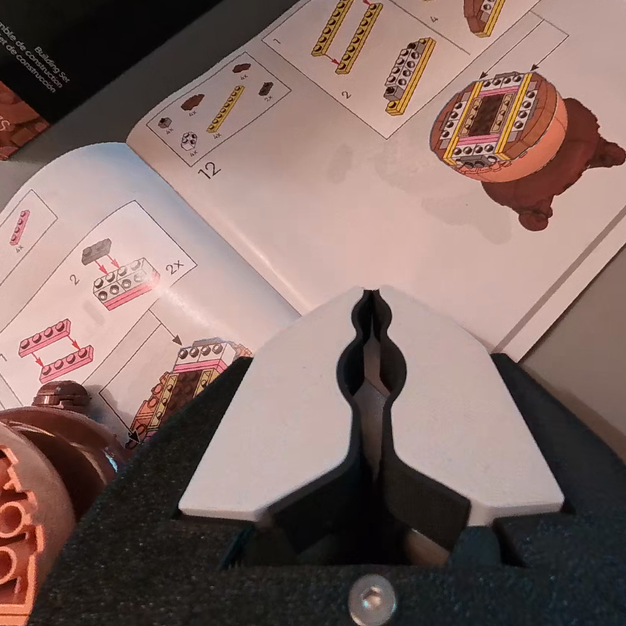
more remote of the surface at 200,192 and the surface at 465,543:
The surface at 200,192
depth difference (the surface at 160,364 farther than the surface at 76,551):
89mm
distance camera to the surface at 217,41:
194mm
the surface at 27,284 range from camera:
175mm
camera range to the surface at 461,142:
156mm
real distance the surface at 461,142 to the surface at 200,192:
107mm
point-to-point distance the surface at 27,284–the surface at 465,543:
181mm
